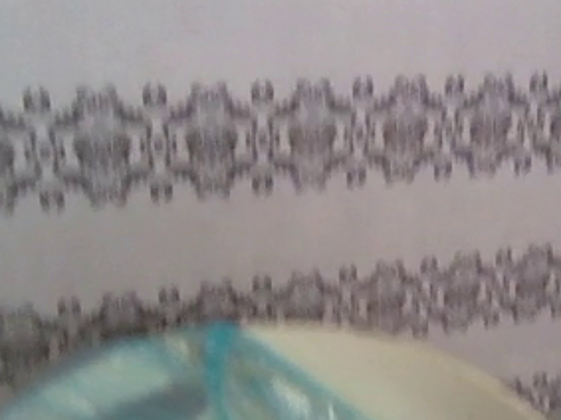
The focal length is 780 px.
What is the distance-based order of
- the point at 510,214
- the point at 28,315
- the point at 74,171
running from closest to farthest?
the point at 74,171
the point at 28,315
the point at 510,214

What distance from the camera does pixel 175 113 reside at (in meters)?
0.452

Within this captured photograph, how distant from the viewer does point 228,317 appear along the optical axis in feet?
1.736

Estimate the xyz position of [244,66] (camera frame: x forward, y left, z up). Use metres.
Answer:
(0.446, 0.018, 0.079)

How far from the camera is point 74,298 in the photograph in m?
0.496

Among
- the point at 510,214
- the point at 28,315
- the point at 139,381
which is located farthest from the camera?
the point at 510,214

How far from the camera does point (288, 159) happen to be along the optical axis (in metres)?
0.480

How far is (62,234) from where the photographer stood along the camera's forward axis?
0.472 meters

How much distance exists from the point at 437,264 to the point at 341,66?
0.168 m

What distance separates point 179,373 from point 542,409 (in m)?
0.410

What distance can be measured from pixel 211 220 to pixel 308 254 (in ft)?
0.230

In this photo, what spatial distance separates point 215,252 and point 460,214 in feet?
0.552

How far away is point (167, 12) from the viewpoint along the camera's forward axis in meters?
0.423

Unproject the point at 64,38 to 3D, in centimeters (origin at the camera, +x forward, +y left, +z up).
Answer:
(42.0, 10.7, 8.6)

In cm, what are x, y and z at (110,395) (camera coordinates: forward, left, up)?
(34.8, 7.3, -8.1)

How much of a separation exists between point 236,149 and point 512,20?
183 mm

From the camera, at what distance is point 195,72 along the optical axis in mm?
442

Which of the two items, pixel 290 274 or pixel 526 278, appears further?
pixel 526 278

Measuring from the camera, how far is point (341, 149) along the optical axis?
19.07 inches

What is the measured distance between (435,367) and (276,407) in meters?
0.078

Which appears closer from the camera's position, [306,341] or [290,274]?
[306,341]

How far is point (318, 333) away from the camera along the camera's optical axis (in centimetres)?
37.4

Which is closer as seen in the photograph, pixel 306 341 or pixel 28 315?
pixel 306 341
